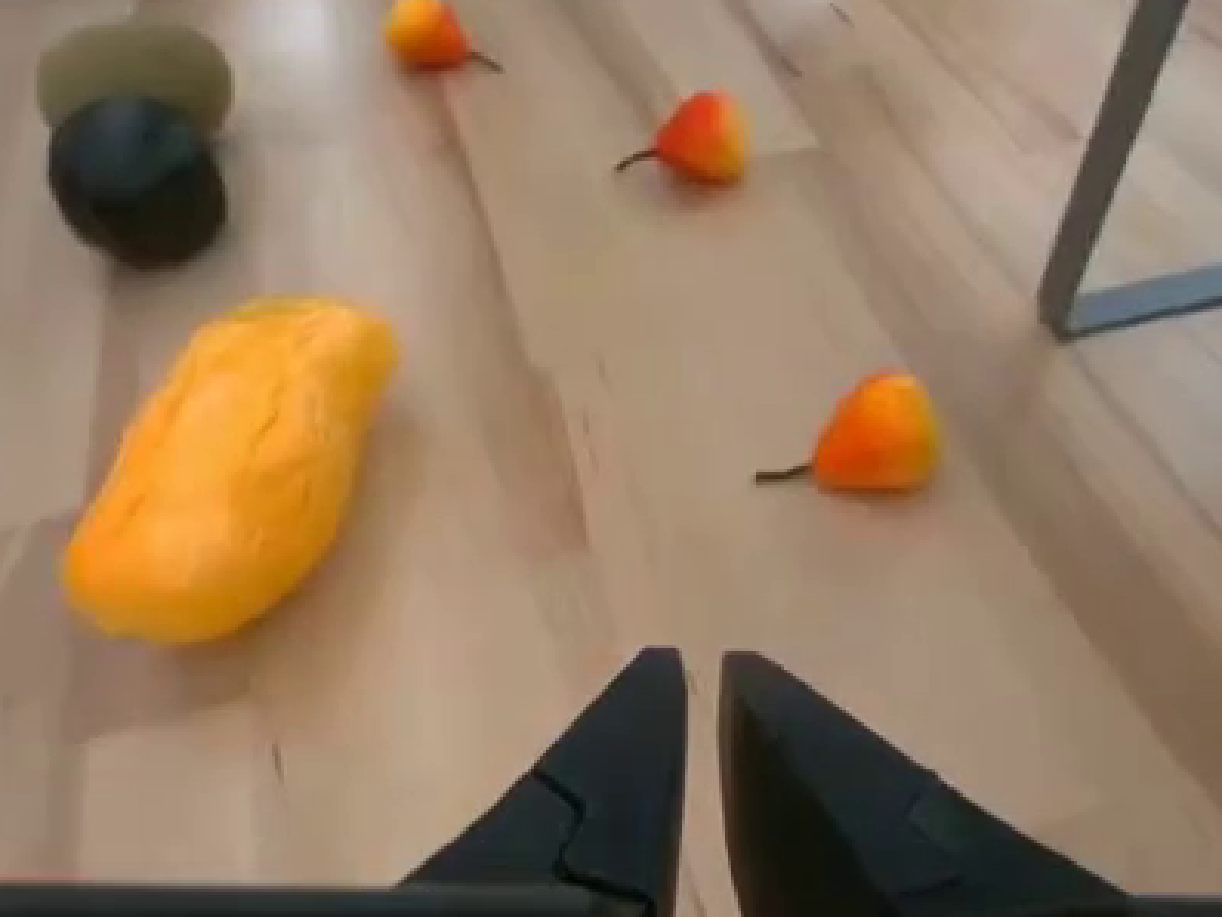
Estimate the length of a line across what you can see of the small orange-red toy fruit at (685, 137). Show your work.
Actual size ≈ 2.8 cm
Endpoints: (679, 175), (692, 96)
Size in the image = √((692 - 679)² + (175 - 96)²) = 80 px
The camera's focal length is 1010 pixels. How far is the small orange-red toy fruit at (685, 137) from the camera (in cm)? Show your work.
Depth = focal length × actual size / size in the image = 1010 × 2.8 / 80 = 35.4 cm
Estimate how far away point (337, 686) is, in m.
0.251
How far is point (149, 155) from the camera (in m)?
0.337
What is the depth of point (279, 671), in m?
0.254
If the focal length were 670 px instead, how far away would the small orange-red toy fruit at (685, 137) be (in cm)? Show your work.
Depth = focal length × actual size / size in the image = 670 × 2.8 / 80 = 23.4 cm
